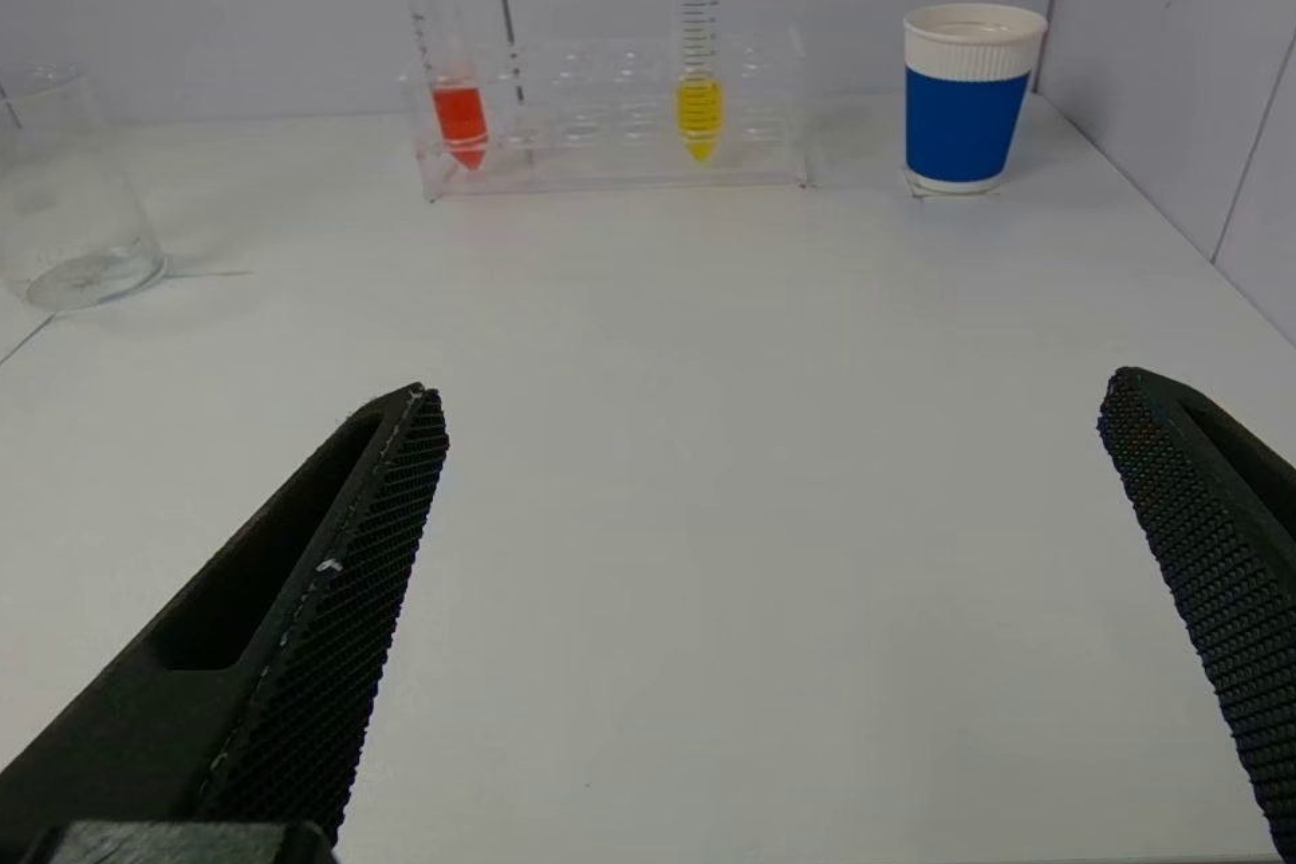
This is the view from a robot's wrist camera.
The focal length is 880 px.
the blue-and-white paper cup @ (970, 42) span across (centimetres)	6
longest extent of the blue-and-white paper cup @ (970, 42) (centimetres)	11
